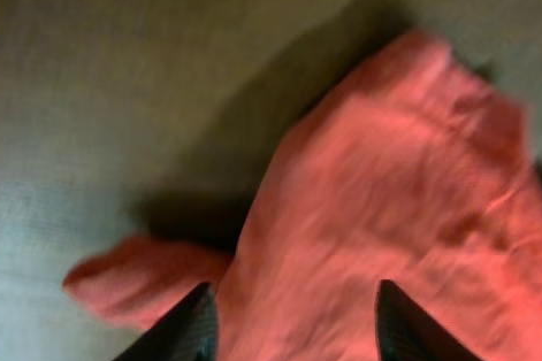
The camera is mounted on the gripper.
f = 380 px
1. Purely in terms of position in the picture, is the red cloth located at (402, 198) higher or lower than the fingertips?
higher
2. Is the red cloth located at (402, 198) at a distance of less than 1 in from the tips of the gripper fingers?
no
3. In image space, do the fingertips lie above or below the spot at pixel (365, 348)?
above
